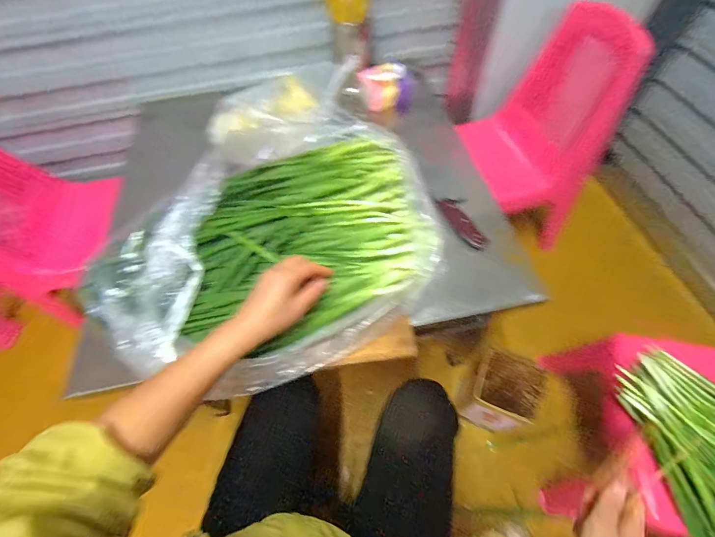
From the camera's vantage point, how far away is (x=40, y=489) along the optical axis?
9.51 inches

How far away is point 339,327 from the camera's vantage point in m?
0.453

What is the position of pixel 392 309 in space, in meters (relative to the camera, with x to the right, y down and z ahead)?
(0.050, 0.060, 0.460)

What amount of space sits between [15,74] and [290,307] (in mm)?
1083

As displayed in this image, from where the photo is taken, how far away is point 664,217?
112.9cm

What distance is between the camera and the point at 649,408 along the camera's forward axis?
511mm

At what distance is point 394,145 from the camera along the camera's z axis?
1.700 feet

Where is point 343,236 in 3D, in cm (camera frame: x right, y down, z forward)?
(-2.2, -4.8, 48.2)

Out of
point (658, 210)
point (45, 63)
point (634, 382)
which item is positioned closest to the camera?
point (634, 382)

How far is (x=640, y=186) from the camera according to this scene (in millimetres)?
1189

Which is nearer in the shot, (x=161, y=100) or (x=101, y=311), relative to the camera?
(x=101, y=311)

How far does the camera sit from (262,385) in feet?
1.497

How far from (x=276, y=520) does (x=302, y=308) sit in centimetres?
23.0

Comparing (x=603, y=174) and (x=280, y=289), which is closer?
(x=280, y=289)

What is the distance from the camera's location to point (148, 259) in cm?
47.0

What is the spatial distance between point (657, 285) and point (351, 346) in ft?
4.203

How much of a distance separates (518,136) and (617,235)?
2.308ft

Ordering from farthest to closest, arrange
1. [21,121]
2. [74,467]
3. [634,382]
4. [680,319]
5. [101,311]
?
[680,319] → [21,121] → [634,382] → [101,311] → [74,467]

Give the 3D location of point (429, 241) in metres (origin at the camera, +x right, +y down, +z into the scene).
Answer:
(0.104, -0.038, 0.461)

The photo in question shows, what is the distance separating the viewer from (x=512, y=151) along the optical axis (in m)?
1.004

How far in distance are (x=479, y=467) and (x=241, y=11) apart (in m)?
1.295

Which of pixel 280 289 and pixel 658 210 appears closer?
pixel 280 289

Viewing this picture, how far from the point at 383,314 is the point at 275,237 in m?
0.194
